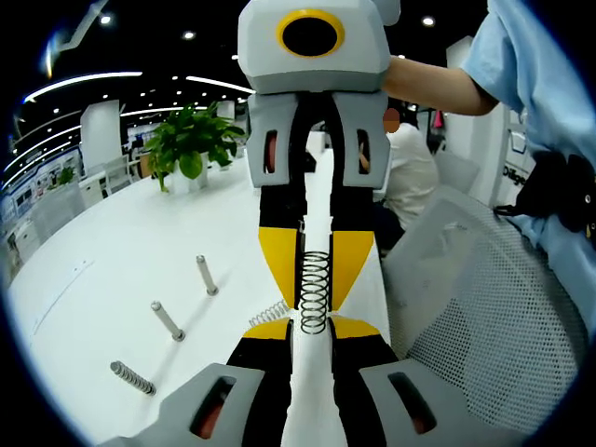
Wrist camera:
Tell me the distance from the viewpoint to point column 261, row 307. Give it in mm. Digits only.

223

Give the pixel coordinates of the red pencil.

No red pencil in this image.

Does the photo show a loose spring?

Yes.

